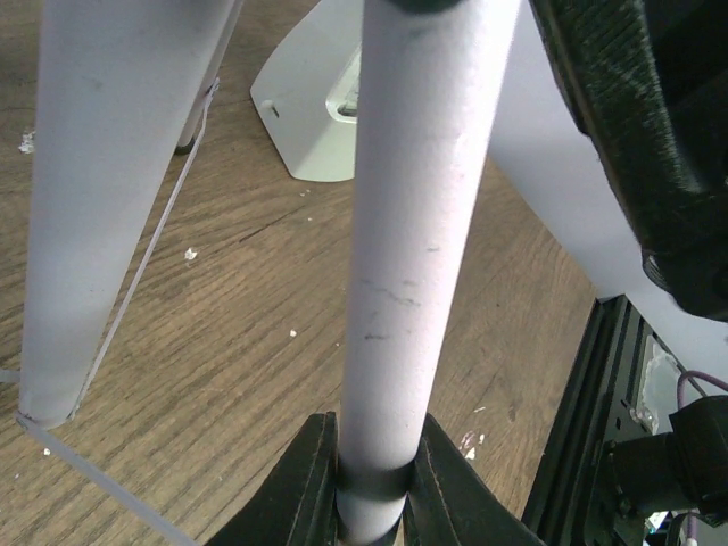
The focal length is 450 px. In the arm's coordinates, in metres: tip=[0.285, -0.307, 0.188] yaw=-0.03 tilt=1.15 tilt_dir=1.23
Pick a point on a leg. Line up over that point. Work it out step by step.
Leg: pixel (433, 65)
Spot straight below the gripper: (169, 524)
Error right in the picture ≈ -0.039 m (measured in the arm's xy plane; from this camera angle, the point appears right of the landing spot)
Error up in the picture ≈ 0.009 m
Picture right, in the arm's axes = (cos(yaw), sin(yaw)) = (cos(-0.03), sin(-0.03)) = (1.000, -0.030)
Picture up, in the arm's axes = (-sin(yaw), cos(yaw)) = (0.030, 1.000)
Move = error right × picture right + error up × picture up = -0.039 × (1.000, -0.030) + 0.009 × (0.030, 1.000) = (-0.039, 0.010) m
Target = tip + move = (0.285, -0.307) + (-0.039, 0.010) = (0.246, -0.297) m
Length of the move = √((-0.039)² + 0.010²) = 0.040 m
Lined up before moving (within 0.02 m)? 0.040 ≥ 0.02, so no
